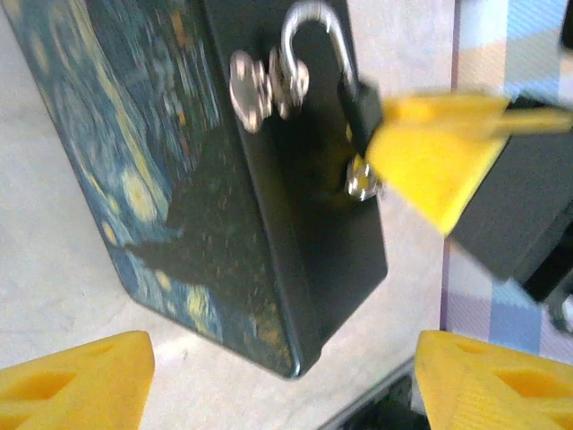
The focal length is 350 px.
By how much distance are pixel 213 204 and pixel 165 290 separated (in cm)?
9.7

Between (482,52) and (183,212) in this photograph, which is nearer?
(183,212)

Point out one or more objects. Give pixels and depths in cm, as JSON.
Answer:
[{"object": "small silvery blob", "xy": [362, 182], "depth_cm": 15.4}]

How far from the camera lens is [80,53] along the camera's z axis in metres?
0.17

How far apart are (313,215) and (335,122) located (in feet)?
0.13

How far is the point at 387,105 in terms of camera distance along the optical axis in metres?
0.14

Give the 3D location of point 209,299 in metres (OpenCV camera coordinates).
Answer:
(-0.036, 0.042, 0.176)

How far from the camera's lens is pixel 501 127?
0.352ft

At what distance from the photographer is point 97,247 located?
25.4 centimetres

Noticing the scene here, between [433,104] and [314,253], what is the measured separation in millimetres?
78

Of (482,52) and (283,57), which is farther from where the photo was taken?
(482,52)

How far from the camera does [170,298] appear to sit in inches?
8.30

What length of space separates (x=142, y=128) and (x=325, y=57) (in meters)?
0.08

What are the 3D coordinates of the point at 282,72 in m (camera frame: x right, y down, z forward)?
(0.000, -0.050, 0.122)

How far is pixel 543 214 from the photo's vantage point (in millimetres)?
108

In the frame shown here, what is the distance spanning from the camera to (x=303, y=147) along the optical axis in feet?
0.45

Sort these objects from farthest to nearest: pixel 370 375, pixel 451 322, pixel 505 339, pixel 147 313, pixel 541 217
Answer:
pixel 451 322 > pixel 505 339 > pixel 370 375 > pixel 147 313 > pixel 541 217

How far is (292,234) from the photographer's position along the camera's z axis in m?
0.14
